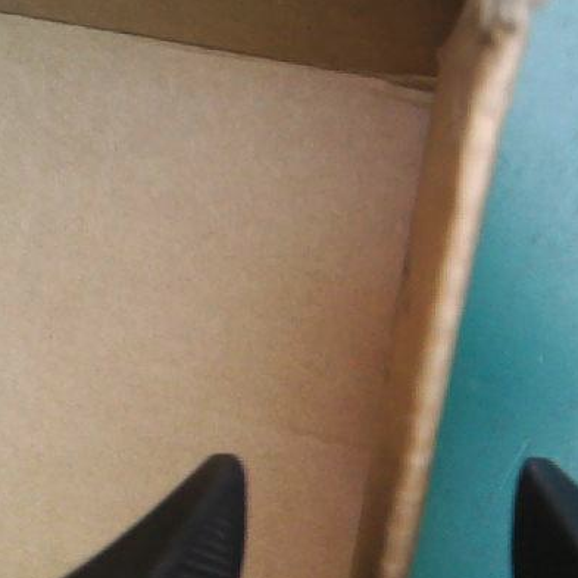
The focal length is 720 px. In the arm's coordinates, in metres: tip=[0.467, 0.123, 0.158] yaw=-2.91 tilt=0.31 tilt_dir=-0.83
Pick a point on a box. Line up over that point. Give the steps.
Box: pixel (181, 252)
Spot straight below the gripper: (414, 415)
Gap right in the picture ≈ -0.063 m
Gap up in the picture ≈ 0.042 m
Picture right, in the arm's axes = (cos(yaw), sin(yaw)) = (cos(-2.91), sin(-2.91)) = (-0.973, -0.230)
Picture up, in the arm's axes = (-sin(yaw), cos(yaw)) = (0.230, -0.973)
Move = gap right × picture right + gap up × picture up = -0.063 × (-0.973, -0.230) + 0.042 × (0.230, -0.973) = (0.071, -0.026) m
Target = tip + move = (0.467, 0.123) + (0.071, -0.026) = (0.538, 0.097) m
Length of the move = √(0.071² + (-0.026)²) = 0.076 m
Lined up already (within 0.02 m)? 0.076 ≥ 0.02, so no
